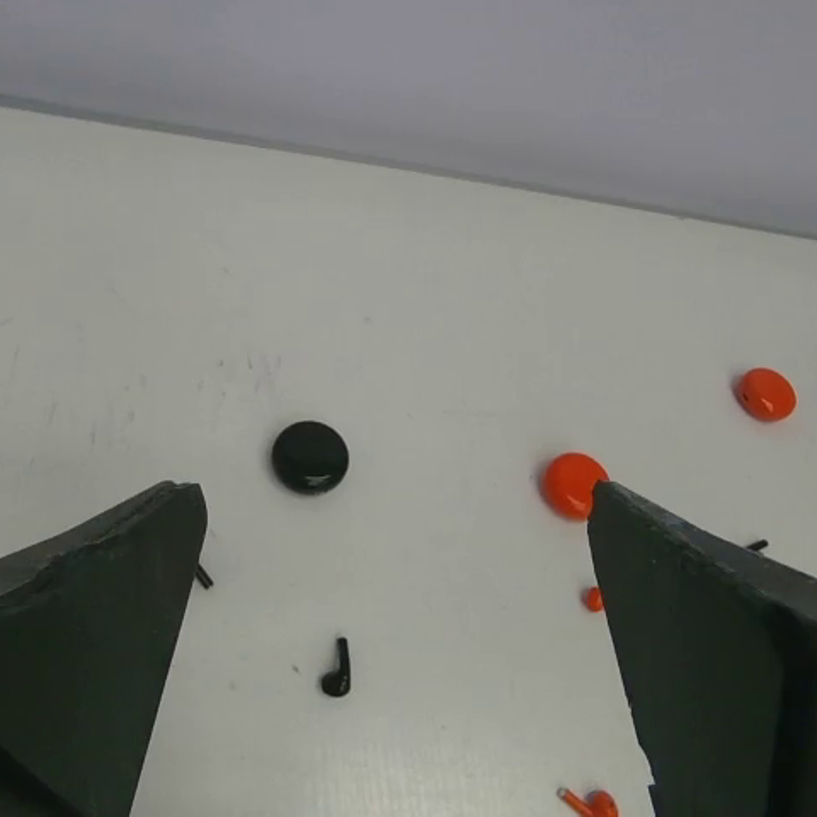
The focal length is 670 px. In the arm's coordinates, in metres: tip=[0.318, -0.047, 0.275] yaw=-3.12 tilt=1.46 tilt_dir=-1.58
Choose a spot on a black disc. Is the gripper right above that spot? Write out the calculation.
Black disc: pixel (308, 450)
Going straight down, the gripper lands at: (265, 700)
Gap right in the picture ≈ 0.009 m
Gap up in the picture ≈ 0.143 m
Picture right, in the arm's axes = (cos(yaw), sin(yaw)) = (cos(-3.12), sin(-3.12)) = (-1.000, -0.022)
Picture up, in the arm's axes = (-sin(yaw), cos(yaw)) = (0.022, -1.000)
Move = gap right × picture right + gap up × picture up = 0.009 × (-1.000, -0.022) + 0.143 × (0.022, -1.000) = (-0.006, -0.143) m
Goal = tip + move = (0.318, -0.047) + (-0.006, -0.143) = (0.312, -0.190) m
Length of the move = √((-0.006)² + (-0.143)²) = 0.143 m
Lined up (within 0.02 m)? 0.143 ≥ 0.02, so no
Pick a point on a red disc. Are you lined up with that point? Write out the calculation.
Red disc: pixel (572, 475)
Going straight down, the gripper lands at: (265, 700)
Gap right in the picture ≈ 0.192 m
Gap up in the picture ≈ 0.152 m
Picture right, in the arm's axes = (cos(yaw), sin(yaw)) = (cos(-3.12), sin(-3.12)) = (-1.000, -0.022)
Picture up, in the arm's axes = (-sin(yaw), cos(yaw)) = (0.022, -1.000)
Move = gap right × picture right + gap up × picture up = 0.192 × (-1.000, -0.022) + 0.152 × (0.022, -1.000) = (-0.189, -0.156) m
Goal = tip + move = (0.318, -0.047) + (-0.189, -0.156) = (0.129, -0.203) m
Length of the move = √((-0.189)² + (-0.156)²) = 0.245 m
Lined up (within 0.02 m)? 0.245 ≥ 0.02, so no
